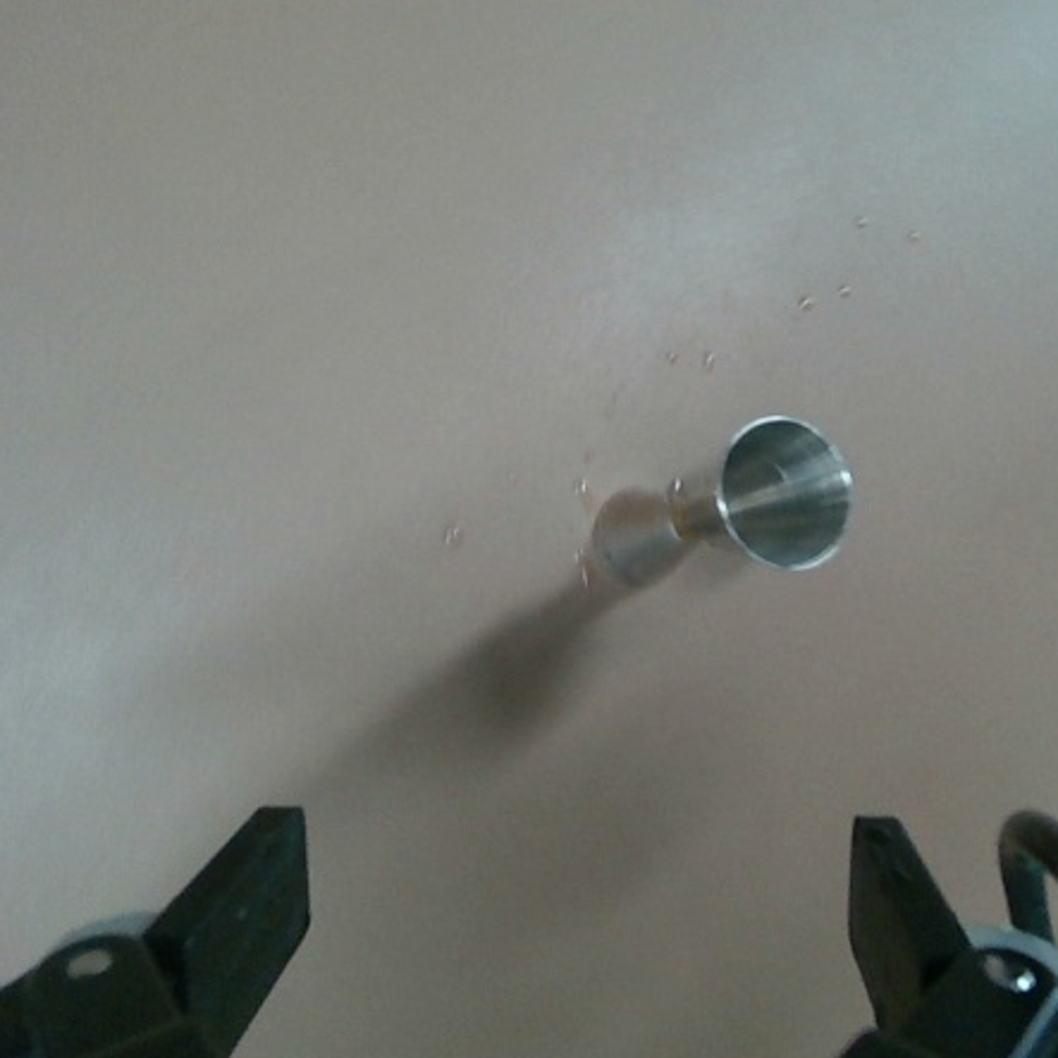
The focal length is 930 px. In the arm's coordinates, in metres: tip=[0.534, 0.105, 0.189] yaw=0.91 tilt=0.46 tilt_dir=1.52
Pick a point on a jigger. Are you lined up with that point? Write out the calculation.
Jigger: at (798, 483)
Where the gripper would land: (417, 764)
Gap right in the image ~ 0.108 m
Gap up in the image ~ 0.093 m
Image right, in the arm's axes = (cos(yaw), sin(yaw)) = (cos(0.91), sin(0.91)) = (0.614, 0.790)
Image up, in the arm's axes = (-sin(yaw), cos(yaw)) = (-0.790, 0.614)
Move = gap right * image right + gap up * image up = 0.108 * (0.614, 0.790) + 0.093 * (-0.790, 0.614) = (-0.007, 0.142) m
Goal = tip + move = (0.534, 0.105) + (-0.007, 0.142) = (0.527, 0.247) m
Length of the move = sqrt((-0.007)**2 + 0.142**2) = 0.142 m
Lined up (within 0.02 m)? 0.142 >= 0.02, so no
